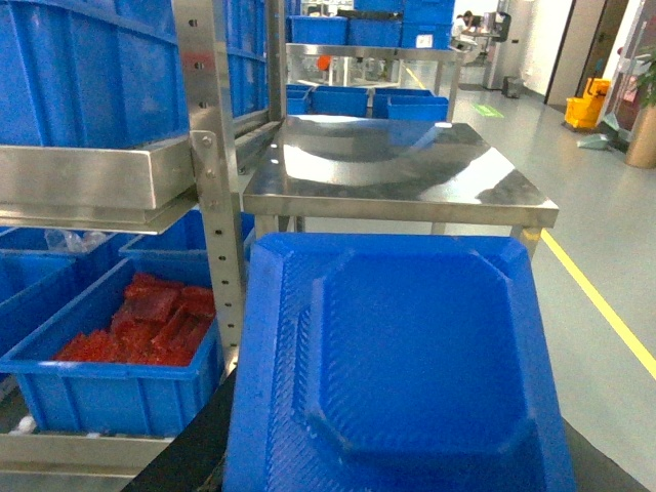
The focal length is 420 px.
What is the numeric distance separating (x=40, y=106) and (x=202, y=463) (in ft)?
1.727

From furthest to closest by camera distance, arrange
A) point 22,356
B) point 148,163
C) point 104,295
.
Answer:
point 104,295 > point 22,356 > point 148,163

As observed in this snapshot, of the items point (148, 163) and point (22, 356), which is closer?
point (148, 163)

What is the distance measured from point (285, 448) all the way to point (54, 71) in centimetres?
53.4

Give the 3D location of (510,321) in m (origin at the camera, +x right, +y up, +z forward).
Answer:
(0.026, -0.010, 0.062)

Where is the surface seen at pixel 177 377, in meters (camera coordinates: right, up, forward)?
(-0.276, -0.211, 0.717)

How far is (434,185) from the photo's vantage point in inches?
31.25

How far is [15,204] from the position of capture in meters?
0.493

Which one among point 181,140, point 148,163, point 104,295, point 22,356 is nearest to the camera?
point 148,163

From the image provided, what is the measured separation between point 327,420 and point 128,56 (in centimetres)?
65.7

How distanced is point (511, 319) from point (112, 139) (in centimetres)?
61.0

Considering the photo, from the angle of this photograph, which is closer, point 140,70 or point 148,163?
point 148,163

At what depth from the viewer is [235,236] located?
67.3 centimetres

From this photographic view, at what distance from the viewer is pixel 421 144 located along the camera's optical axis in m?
1.035

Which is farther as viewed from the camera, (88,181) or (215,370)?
(215,370)

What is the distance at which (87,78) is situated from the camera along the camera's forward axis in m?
0.489

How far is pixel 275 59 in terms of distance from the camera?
1.115m

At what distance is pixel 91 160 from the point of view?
467 millimetres

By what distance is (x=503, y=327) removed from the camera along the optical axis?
0.062m

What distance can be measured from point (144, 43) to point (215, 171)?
22.2 cm

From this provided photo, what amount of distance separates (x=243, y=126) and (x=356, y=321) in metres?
0.950

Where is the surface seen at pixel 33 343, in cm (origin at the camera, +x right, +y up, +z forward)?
(-57.9, -16.7, 78.7)

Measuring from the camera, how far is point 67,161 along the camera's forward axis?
0.467 meters
